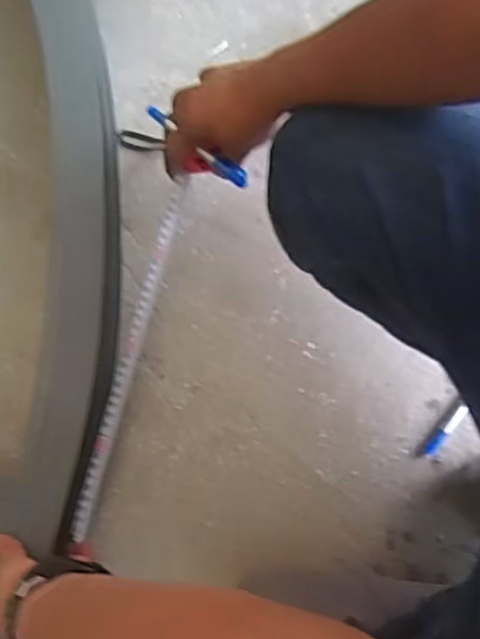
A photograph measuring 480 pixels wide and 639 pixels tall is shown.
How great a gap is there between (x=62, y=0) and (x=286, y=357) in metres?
0.511

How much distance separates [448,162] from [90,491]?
1.373ft

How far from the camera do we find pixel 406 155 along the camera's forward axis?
0.468 meters

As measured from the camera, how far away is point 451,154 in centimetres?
45.7

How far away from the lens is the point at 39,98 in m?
0.779

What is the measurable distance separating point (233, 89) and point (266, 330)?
0.261 m

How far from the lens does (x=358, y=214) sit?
48.5cm

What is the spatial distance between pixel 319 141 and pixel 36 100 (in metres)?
0.417

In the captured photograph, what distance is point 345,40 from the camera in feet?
1.526

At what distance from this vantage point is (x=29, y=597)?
0.422 metres

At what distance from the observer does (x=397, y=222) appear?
1.511 feet

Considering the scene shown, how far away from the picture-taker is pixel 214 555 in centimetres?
64.4

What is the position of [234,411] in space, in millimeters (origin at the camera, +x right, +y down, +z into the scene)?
(-8, 95, 693)

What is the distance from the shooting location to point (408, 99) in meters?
0.455

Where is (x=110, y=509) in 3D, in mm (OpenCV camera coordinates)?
(-130, 189, 655)

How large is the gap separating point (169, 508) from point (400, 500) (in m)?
0.230

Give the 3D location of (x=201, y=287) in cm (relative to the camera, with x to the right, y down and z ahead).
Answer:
(-4.4, -3.5, 73.6)

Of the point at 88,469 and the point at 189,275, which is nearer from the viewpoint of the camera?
the point at 88,469

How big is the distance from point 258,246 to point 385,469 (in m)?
0.273
